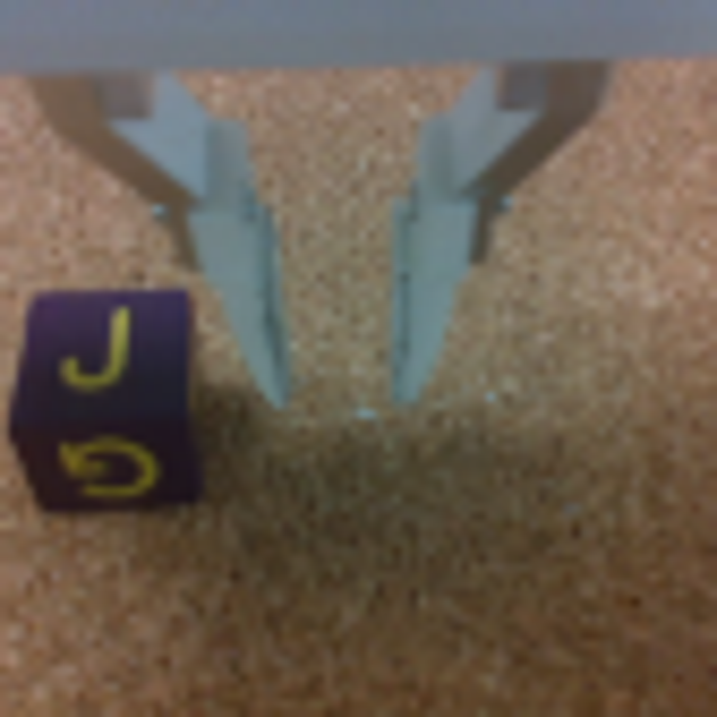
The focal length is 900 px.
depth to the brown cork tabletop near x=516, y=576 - 8 inches
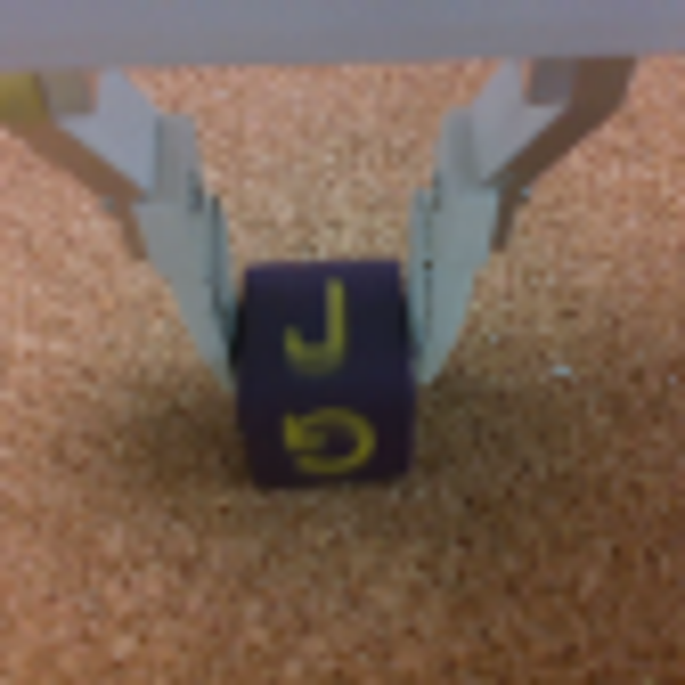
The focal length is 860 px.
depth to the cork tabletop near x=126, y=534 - 7 inches
